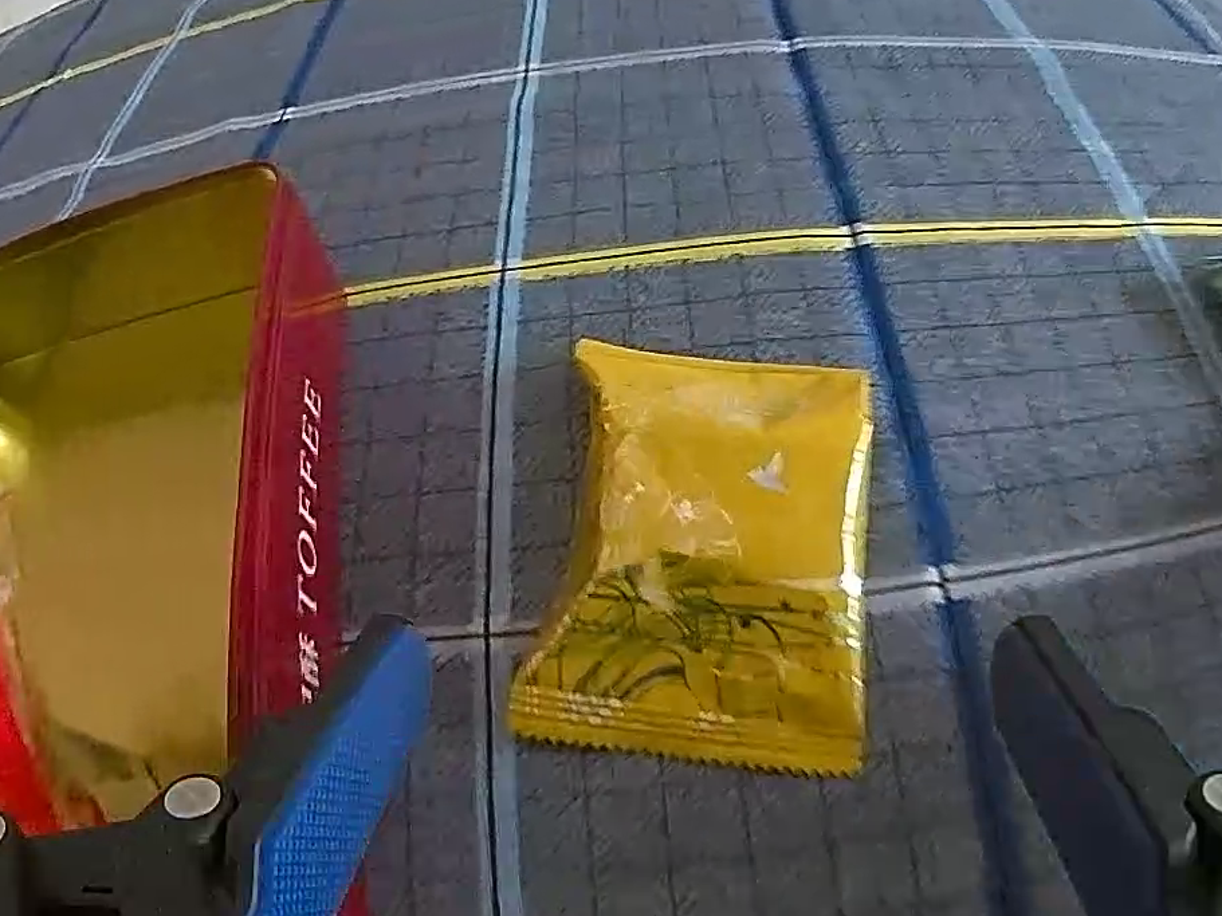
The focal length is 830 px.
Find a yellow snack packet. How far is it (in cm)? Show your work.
Position in the image: (702, 626)
Edge pixels: (575, 542), (860, 575)
Size in the image = √((860 − 575)² + (575 − 542)²) = 287 px
True size ≈ 6.1 cm
Distance = focal length × true size / size in the image = 830 × 6.1 / 287 = 17.6 cm
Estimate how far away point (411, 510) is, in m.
0.19
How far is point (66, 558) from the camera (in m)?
0.18
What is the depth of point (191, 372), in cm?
21.6
